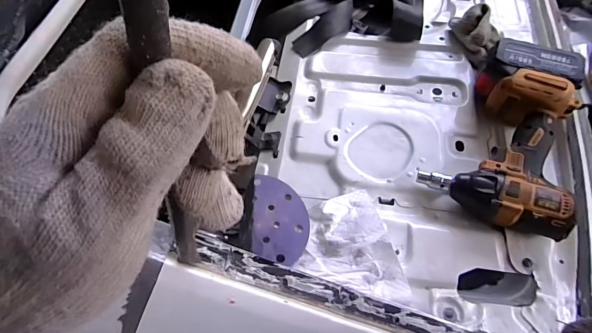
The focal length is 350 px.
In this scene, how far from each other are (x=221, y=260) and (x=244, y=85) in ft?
0.586

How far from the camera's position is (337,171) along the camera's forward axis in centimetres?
46.9

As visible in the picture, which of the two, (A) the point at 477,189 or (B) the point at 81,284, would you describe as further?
(A) the point at 477,189

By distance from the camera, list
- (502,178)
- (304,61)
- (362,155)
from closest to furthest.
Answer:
1. (502,178)
2. (362,155)
3. (304,61)

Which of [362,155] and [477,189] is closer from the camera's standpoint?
[477,189]

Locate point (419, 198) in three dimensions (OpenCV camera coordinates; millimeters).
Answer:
(155, 40, 445)

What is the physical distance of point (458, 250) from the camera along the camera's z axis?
1.348 ft

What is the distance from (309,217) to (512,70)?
32.1 centimetres

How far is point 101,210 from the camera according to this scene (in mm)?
112

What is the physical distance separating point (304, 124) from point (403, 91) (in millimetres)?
164

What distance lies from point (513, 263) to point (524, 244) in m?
0.028

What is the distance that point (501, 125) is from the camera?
499mm

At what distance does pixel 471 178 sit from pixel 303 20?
0.398 m

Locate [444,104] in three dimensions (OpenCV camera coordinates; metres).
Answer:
(0.218, -0.090, 0.520)

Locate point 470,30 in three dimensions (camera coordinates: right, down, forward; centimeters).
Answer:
(27.4, -21.3, 55.7)

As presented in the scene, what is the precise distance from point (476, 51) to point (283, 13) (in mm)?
330

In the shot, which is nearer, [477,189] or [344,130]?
[477,189]

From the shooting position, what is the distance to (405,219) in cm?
43.4

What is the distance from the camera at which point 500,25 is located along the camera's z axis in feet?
2.007

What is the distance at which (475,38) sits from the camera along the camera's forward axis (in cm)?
53.6

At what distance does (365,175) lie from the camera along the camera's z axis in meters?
0.463

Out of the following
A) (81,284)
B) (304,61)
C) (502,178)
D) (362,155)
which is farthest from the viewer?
(304,61)

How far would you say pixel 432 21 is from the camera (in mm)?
635
